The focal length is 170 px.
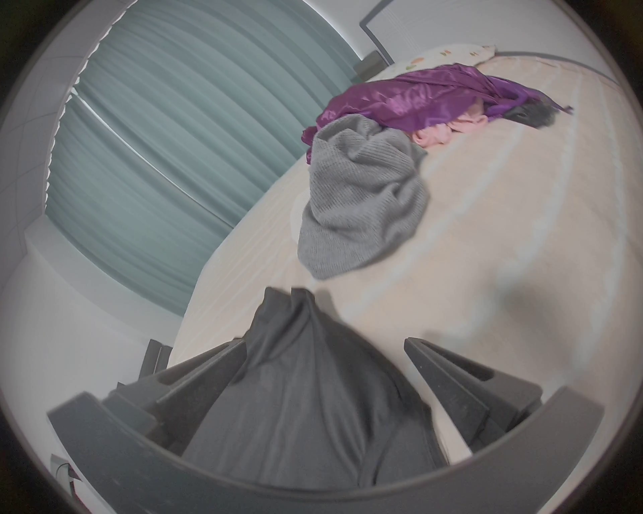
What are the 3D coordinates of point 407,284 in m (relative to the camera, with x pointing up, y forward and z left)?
(-0.024, 0.139, -0.074)

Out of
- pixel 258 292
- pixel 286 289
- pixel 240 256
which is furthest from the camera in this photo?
pixel 240 256

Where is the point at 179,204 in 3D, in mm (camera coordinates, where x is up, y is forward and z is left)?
(436, 1167, 1187)

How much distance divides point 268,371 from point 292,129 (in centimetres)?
138.9

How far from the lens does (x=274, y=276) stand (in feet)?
0.998

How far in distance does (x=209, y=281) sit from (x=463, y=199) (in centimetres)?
94.0

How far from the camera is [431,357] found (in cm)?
6.3

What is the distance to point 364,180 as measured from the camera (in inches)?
6.21

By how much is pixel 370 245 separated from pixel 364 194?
0.057 meters

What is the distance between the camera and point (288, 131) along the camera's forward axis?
1.070 meters

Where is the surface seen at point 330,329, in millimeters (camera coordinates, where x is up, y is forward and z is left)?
(-63, 145, -8)

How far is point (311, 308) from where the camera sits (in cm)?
16.4

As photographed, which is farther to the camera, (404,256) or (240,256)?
(240,256)

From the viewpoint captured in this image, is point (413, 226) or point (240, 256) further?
point (240, 256)

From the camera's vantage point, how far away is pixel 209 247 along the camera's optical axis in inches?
56.99

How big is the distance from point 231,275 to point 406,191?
0.521 metres

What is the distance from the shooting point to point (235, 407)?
6.93 inches

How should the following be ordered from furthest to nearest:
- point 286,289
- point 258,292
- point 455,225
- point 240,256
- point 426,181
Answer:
point 240,256 > point 258,292 > point 286,289 > point 426,181 > point 455,225

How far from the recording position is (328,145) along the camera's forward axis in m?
0.159

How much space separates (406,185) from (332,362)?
0.174m

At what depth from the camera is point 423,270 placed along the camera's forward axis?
0.445 feet

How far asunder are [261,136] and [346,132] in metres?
1.229

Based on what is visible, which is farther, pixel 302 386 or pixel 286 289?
pixel 286 289
